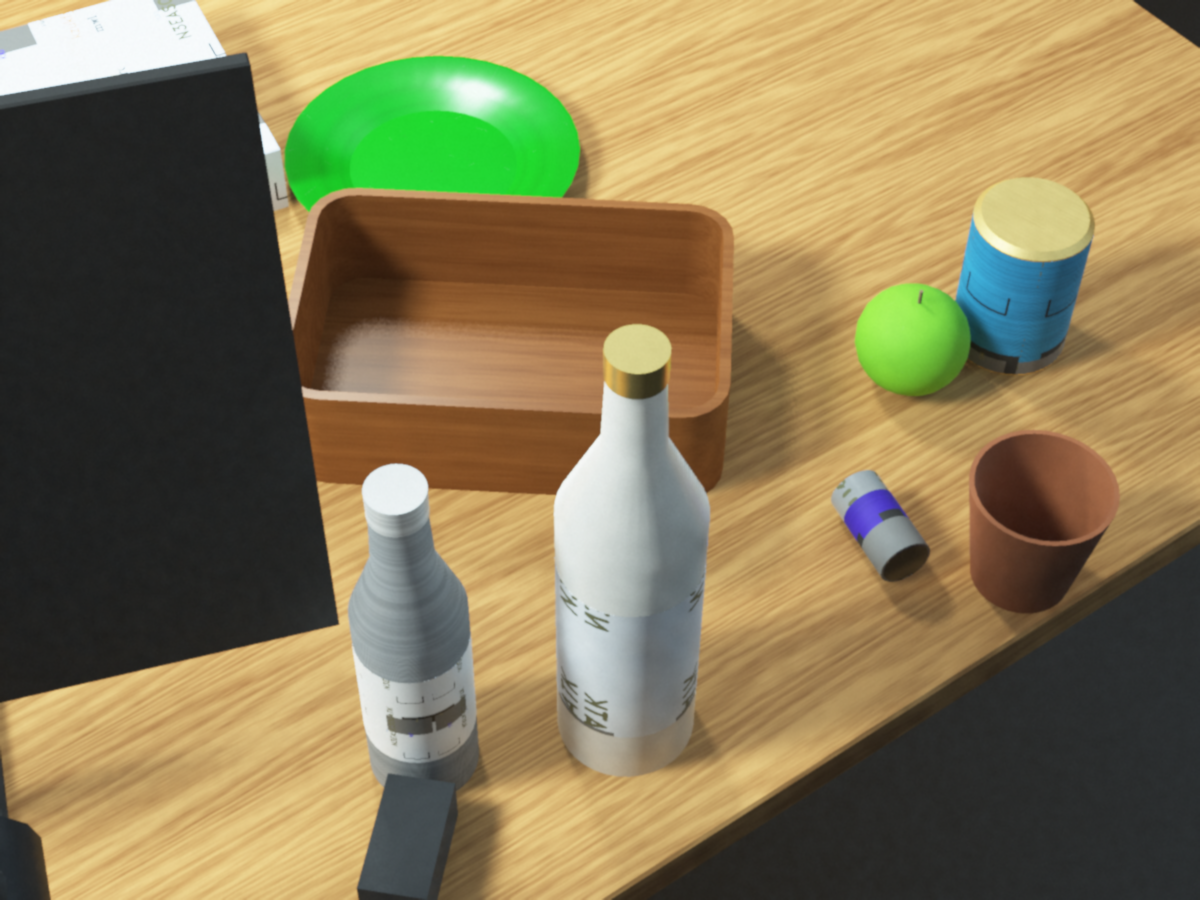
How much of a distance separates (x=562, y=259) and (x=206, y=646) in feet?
1.31

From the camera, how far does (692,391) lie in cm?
126.8

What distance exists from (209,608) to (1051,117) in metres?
0.76

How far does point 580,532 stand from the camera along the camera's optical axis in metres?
0.95

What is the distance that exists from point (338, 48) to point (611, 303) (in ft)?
1.10

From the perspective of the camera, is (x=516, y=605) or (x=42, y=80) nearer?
(x=516, y=605)

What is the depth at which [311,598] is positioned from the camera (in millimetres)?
1024

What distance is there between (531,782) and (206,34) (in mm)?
627

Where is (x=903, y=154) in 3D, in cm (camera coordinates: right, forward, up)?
(21.6, 142.0, 21.0)

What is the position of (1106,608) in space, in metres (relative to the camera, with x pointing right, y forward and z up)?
(0.508, 2.002, -0.159)

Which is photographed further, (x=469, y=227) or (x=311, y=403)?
(x=469, y=227)

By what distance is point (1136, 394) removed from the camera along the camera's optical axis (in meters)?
1.27

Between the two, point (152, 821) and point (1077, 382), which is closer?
point (152, 821)

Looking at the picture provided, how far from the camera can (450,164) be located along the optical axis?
4.603 feet

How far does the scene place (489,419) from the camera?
1.17 meters

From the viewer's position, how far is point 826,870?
1.81m

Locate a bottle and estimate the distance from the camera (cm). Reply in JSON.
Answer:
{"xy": [412, 640], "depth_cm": 96.9}

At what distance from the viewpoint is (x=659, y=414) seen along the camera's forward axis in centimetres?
90.2
